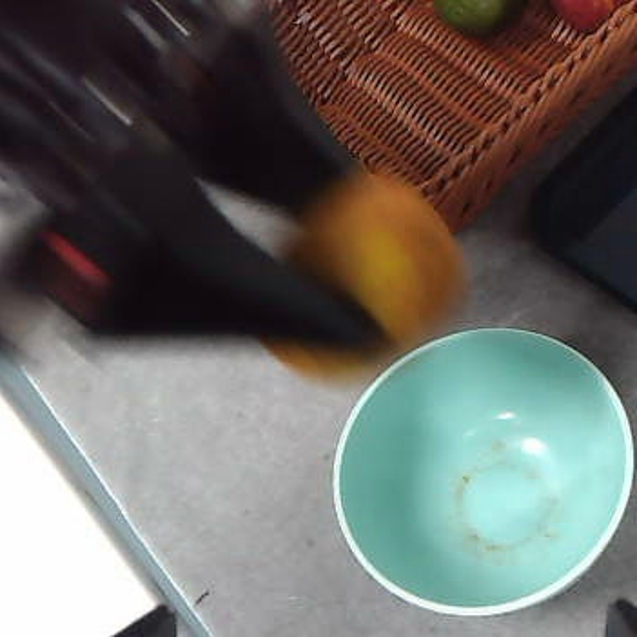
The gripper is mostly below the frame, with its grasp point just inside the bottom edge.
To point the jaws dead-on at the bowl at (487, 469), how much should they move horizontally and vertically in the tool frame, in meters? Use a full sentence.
Aligning the claw with the bowl at (487, 469) in the tool frame takes 0.044 meters to the right and 0.080 meters down.

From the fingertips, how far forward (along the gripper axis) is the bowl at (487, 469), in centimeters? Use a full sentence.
The approach-axis offset between the TCP and the bowl at (487, 469) is 24.1 centimeters.

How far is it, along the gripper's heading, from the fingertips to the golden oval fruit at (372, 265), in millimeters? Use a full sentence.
In the pointing direction, the distance still to close between the jaws and the golden oval fruit at (372, 265) is 104 millimeters.

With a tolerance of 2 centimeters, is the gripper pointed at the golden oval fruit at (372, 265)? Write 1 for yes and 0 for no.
0

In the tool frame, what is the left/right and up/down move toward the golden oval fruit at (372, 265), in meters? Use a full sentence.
In the tool frame, pointing the fingers straight at the golden oval fruit at (372, 265) calls for a shift of 0.005 meters to the left and 0.037 meters up.

